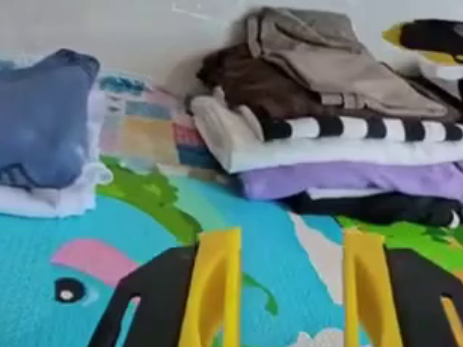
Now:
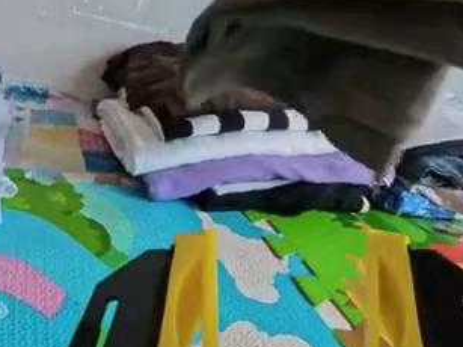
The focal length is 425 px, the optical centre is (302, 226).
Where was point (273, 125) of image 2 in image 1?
[371, 133]
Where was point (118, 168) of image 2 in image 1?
[213, 164]
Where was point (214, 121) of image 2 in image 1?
[314, 125]
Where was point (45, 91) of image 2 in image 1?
[140, 84]
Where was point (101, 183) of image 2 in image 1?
[195, 177]
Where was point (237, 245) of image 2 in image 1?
[326, 250]
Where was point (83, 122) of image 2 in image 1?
[177, 117]
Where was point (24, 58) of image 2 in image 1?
[122, 50]
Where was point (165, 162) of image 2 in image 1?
[262, 162]
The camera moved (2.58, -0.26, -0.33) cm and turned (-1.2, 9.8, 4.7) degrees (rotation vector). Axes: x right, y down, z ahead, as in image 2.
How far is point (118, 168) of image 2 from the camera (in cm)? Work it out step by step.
In image 1: (213, 164)
Lens distortion: too large to triangulate
Depth ≈ 57.9 cm
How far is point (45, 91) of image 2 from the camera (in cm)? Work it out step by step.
In image 1: (140, 84)
Lens distortion: too large to triangulate
Depth ≈ 68.7 cm
